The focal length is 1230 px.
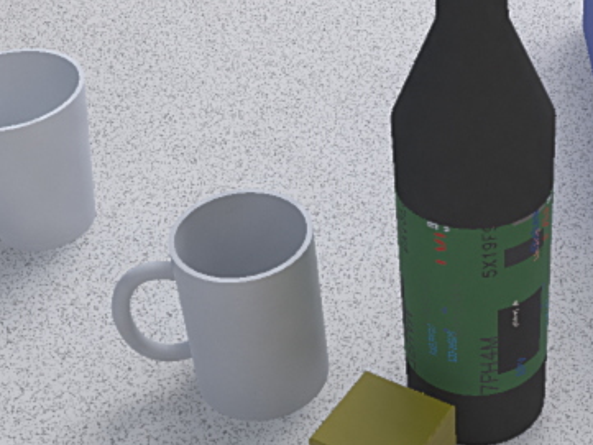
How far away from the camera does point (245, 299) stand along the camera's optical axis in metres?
0.620

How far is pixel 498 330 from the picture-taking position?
23.33 inches

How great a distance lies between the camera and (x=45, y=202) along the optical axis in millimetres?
780

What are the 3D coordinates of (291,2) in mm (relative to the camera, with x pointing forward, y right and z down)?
(1030, -4, -183)

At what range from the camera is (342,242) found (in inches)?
30.93

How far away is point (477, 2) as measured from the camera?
50.3 cm

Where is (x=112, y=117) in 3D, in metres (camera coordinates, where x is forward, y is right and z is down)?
(0.921, -0.134, -0.077)

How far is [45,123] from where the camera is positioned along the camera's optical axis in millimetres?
741

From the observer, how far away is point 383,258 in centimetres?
76.9

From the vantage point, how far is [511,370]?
0.613 m

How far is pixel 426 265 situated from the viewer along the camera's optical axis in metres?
0.578
